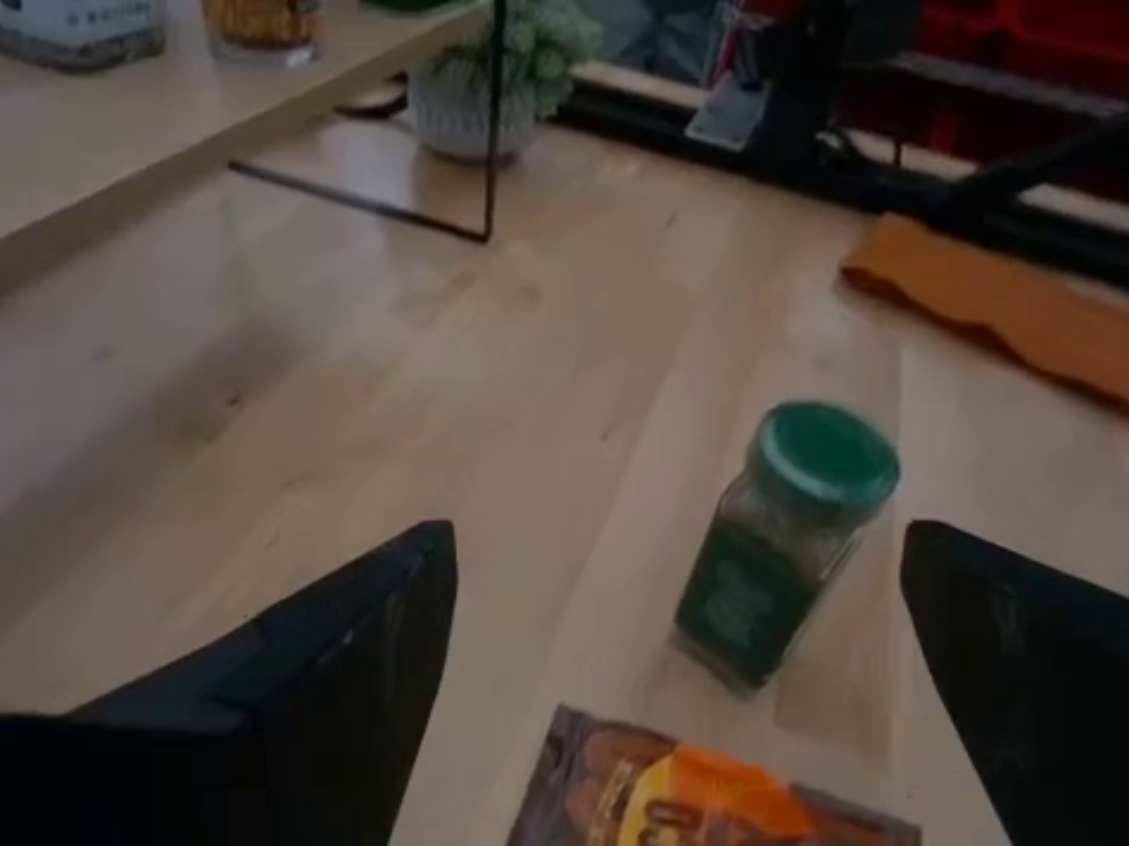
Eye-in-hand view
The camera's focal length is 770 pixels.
the green-lidded jar at column 811, row 490 width across (meters): 0.041
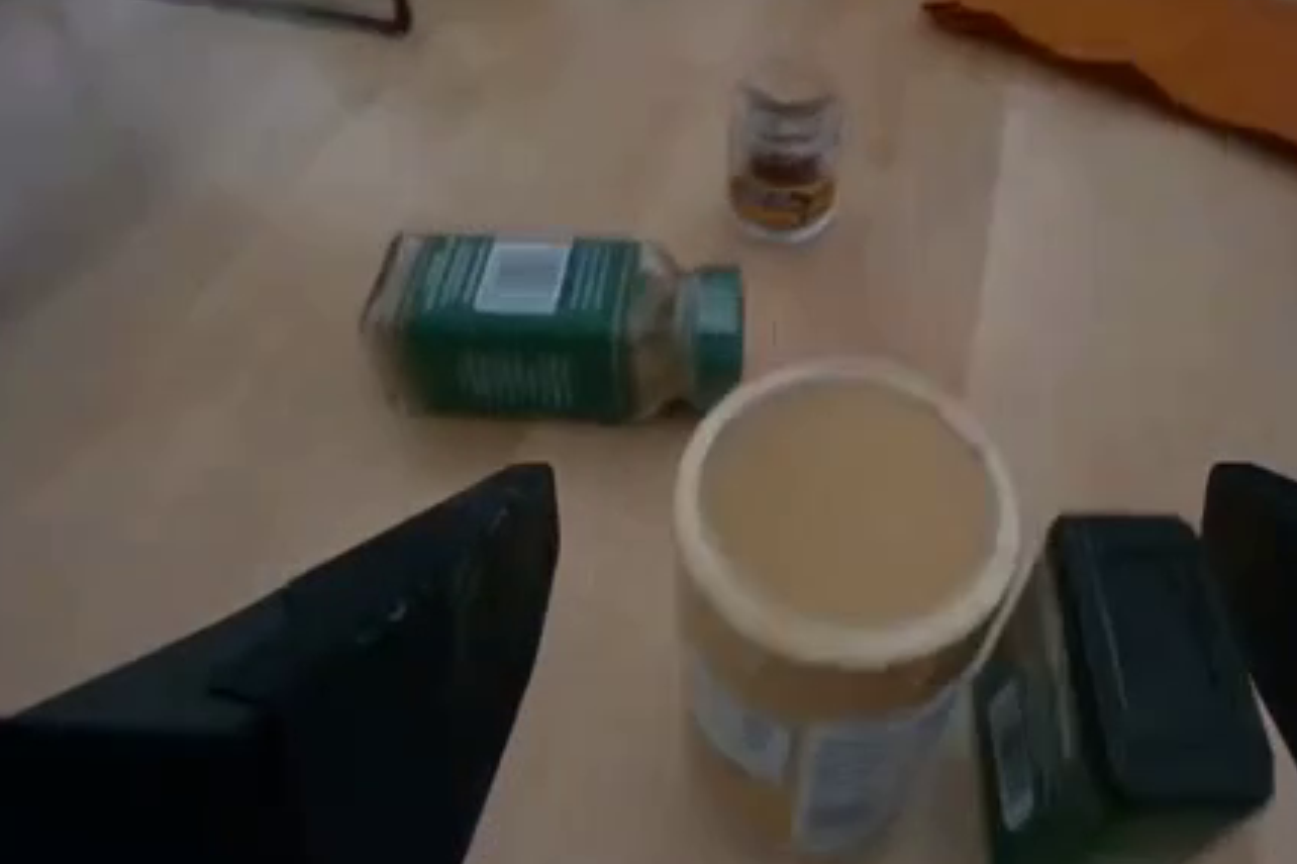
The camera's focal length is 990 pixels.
the green jar at column 519, row 322 width across (meters): 0.051
